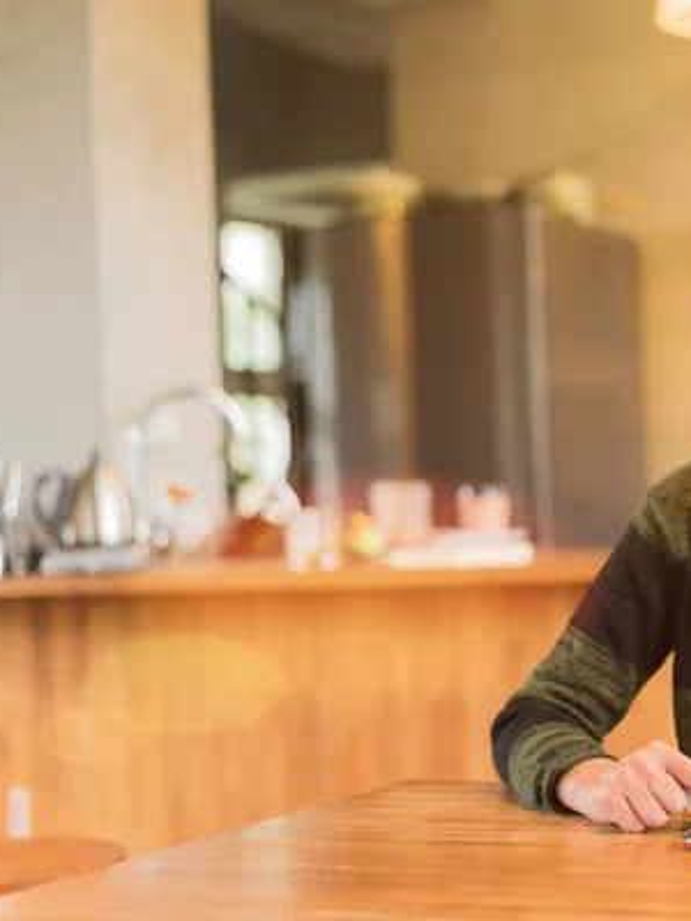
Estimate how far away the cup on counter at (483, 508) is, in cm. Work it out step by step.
Opposite edges: (456, 508), (512, 508)
True span: about 13.3 cm
Span in the image = 512 - 456 = 56 px
Focal length: about 1770 px
Depth = focal length * true span / span in the image = 1770 * 13.3 / 56 = 420.4 cm
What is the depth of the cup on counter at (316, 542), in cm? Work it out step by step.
Opposite edges: (313, 506), (313, 570)
True span: about 13.0 cm
Span in the image = 570 - 506 = 64 px
Depth = focal length * true span / span in the image = 1770 * 13.0 / 64 = 359.5 cm
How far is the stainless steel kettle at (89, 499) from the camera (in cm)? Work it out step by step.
Opposite edges: (31, 498), (131, 499)
True span: about 20.3 cm
Span in the image = sqrt((131 - 31)^2 + (499 - 498)^2) = 100 px
Depth = focal length * true span / span in the image = 1770 * 20.3 / 100 = 359.3 cm
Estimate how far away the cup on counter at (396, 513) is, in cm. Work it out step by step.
Opposite edges: (400, 479), (400, 547)
True span: about 16.4 cm
Span in the image = 547 - 479 = 68 px
Depth = focal length * true span / span in the image = 1770 * 16.4 / 68 = 426.9 cm
